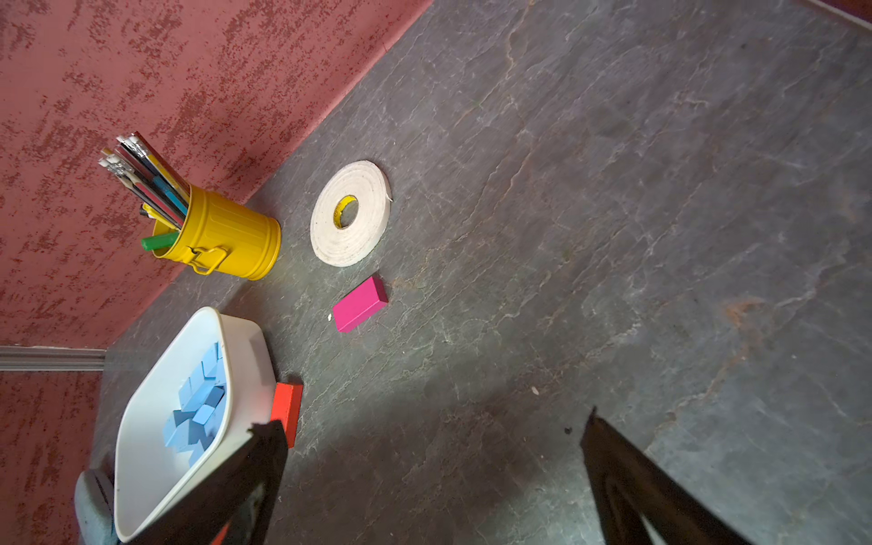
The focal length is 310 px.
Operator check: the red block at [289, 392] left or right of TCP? The side of the gripper that the red block at [289, 392] is on is the left.
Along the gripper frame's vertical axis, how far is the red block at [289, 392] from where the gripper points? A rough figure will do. In the end effector's frame, the vertical correction needed to align with the red block at [289, 392] is 176 mm down.
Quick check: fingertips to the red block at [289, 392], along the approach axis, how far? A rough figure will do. The axial distance from the jaws to the red block at [289, 392] is 178 mm.
